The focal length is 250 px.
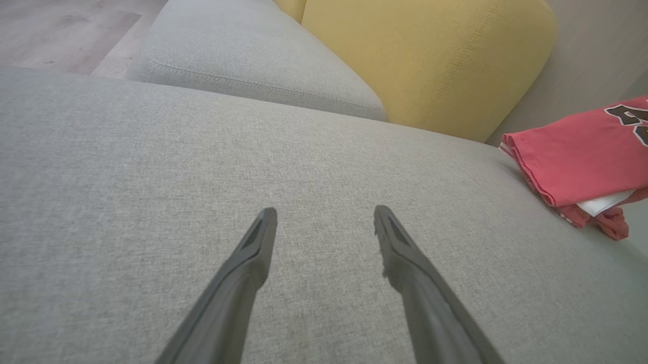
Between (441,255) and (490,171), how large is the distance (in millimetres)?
251

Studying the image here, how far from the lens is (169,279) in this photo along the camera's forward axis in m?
0.116

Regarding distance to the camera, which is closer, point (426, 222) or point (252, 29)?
point (426, 222)

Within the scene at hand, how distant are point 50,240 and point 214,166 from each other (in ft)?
0.315

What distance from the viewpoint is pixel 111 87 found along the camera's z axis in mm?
231

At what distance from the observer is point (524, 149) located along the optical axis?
36.6 centimetres

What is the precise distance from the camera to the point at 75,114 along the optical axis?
18.2 cm

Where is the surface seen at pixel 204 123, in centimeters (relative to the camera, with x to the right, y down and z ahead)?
(-10.9, -6.3, 22.4)

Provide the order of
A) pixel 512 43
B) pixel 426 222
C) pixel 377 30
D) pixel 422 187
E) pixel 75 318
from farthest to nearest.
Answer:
pixel 377 30
pixel 512 43
pixel 422 187
pixel 426 222
pixel 75 318

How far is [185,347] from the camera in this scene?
0.053 m

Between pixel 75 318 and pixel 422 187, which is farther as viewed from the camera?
pixel 422 187

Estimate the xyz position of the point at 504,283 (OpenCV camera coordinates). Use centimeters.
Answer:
(14.1, 7.1, 19.0)

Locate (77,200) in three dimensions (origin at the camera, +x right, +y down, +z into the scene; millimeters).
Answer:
(-134, 5, 129)

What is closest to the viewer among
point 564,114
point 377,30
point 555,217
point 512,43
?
point 555,217

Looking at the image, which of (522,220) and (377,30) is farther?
(377,30)

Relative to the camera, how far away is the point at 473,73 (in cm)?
54.2

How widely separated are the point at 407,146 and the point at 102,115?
323 mm

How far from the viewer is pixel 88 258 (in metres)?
0.111

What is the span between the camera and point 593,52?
0.532 metres

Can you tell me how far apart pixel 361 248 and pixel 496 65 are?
0.613 meters

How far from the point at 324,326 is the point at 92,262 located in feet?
0.374

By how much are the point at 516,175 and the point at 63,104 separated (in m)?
0.573

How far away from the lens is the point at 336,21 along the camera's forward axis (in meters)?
0.973
